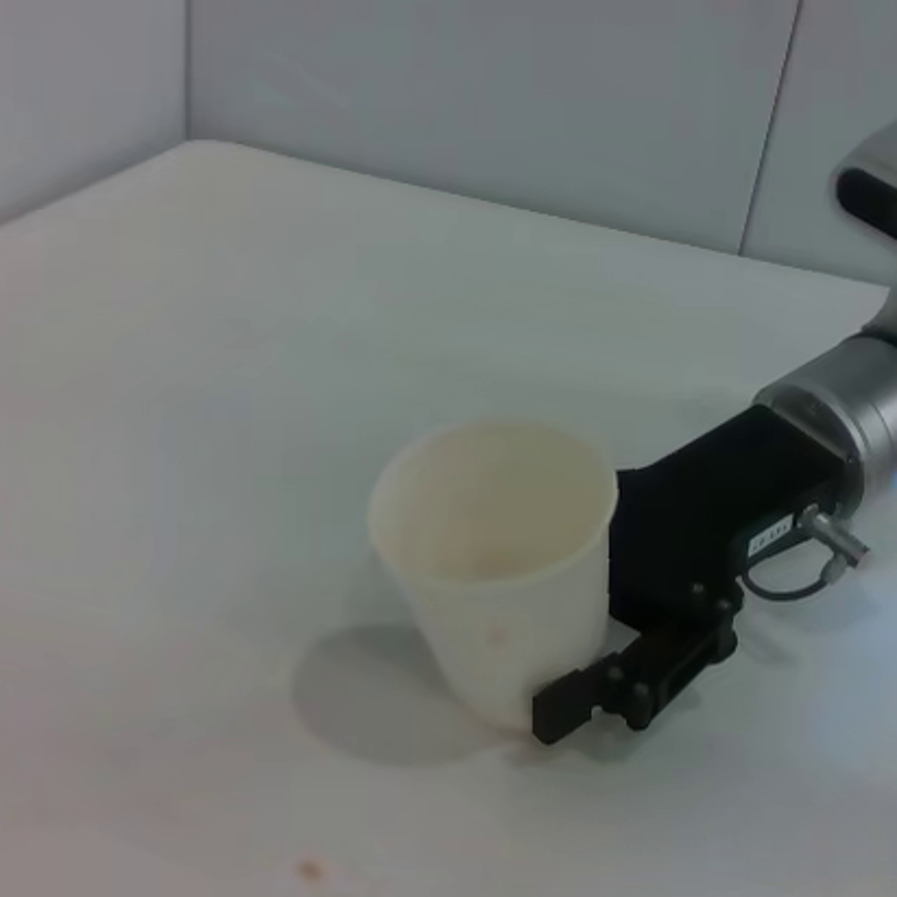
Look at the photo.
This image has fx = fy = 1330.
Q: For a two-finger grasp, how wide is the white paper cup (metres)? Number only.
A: 0.068
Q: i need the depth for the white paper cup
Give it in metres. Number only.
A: 0.425
